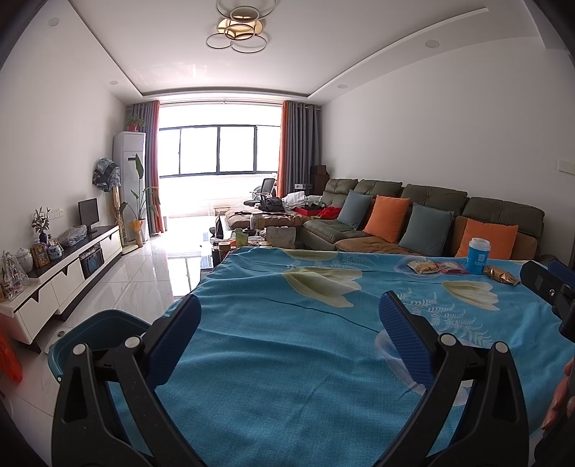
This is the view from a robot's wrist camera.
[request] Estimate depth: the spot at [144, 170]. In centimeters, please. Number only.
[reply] 293.2
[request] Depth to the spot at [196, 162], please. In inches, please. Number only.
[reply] 169.8
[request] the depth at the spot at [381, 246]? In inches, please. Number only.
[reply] 63.8
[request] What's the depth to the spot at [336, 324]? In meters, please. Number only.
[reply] 0.256
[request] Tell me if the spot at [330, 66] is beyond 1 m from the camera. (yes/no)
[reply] yes
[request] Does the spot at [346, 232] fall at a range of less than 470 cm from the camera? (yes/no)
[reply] yes
